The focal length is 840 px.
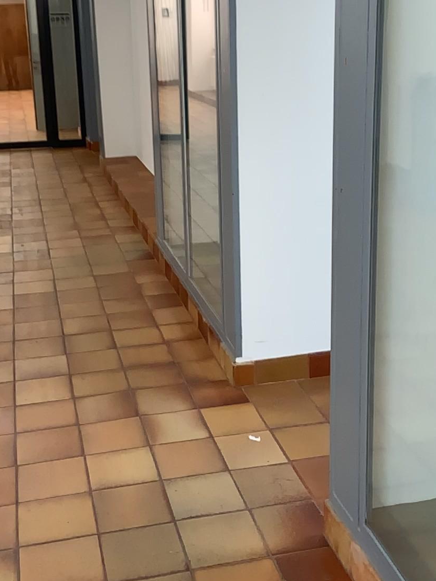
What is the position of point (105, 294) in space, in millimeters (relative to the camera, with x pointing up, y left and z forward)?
(-18, 643, 4803)

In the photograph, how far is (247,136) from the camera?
3.44m

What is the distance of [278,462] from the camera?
308cm

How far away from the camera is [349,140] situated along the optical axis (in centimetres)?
219

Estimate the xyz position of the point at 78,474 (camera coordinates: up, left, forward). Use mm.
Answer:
(-651, 495, 3014)

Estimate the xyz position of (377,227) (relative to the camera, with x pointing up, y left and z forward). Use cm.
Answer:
(18, -44, 233)

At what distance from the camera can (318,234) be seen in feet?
11.7

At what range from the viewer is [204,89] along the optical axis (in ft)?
13.6

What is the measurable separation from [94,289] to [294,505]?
7.81ft

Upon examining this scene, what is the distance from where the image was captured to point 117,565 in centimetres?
254

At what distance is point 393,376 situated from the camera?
2489 mm

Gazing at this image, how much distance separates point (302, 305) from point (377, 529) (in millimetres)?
1359

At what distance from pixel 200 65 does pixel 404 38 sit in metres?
2.19

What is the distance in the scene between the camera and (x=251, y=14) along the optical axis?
3292 mm

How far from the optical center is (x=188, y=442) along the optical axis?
321cm

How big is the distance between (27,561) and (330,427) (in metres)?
0.99
